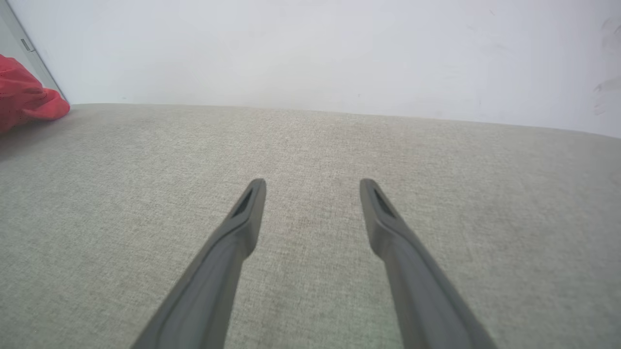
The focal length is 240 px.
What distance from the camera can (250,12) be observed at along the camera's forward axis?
0.464 metres

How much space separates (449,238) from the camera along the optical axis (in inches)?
6.02

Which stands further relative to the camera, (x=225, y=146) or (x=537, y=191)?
(x=225, y=146)

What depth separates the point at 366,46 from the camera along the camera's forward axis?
44.8 centimetres

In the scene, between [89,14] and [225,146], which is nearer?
[225,146]

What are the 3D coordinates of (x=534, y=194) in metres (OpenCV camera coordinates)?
(0.183, 0.019, 0.185)

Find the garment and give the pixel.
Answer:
(24,99)

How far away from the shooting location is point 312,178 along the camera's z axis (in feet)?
0.677

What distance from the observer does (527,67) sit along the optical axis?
1.314ft

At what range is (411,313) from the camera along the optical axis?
61 mm

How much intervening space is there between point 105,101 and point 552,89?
43.58 inches

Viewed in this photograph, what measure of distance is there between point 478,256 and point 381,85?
41.1 cm

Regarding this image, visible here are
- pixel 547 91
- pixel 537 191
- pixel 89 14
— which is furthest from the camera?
pixel 89 14

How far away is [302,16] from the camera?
44.7 cm

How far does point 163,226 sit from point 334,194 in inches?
5.09

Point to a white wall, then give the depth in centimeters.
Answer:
(310, 49), 47.5 centimeters

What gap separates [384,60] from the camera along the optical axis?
45.3cm

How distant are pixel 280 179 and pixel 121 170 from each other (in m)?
0.161

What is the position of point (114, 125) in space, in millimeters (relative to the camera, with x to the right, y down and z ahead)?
(-276, -65, 325)
